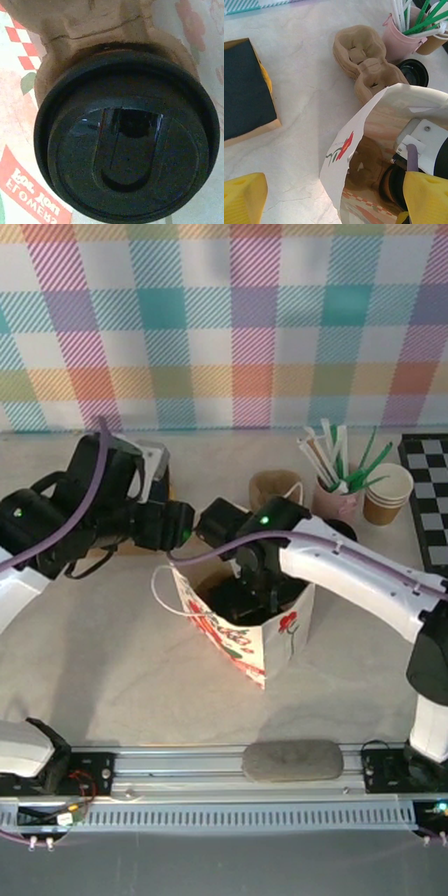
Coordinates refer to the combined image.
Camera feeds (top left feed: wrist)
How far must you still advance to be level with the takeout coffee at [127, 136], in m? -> 0.028 m
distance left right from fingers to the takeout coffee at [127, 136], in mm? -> Right by 12 mm
